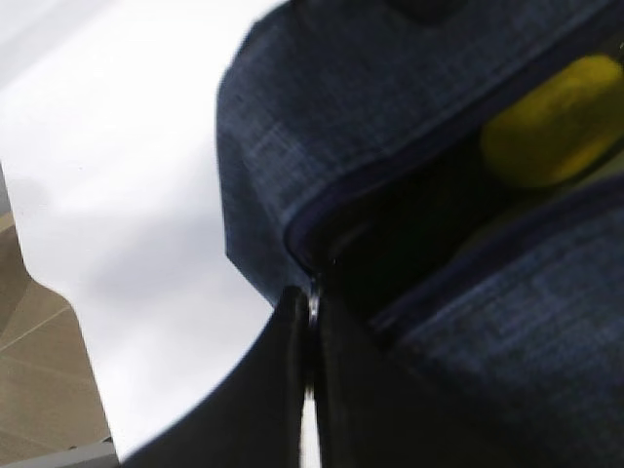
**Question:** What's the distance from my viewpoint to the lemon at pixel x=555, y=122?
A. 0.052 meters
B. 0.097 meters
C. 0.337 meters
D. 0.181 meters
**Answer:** D

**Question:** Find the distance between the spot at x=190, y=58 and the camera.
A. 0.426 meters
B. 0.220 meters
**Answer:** A

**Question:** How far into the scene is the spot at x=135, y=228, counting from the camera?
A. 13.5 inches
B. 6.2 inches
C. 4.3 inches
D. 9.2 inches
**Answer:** A

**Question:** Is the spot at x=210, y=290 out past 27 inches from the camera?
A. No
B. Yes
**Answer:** A

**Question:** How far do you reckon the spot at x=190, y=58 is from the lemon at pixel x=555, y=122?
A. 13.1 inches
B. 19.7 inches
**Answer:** A

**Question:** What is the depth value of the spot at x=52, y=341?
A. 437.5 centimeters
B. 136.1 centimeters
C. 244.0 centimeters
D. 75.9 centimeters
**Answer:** B

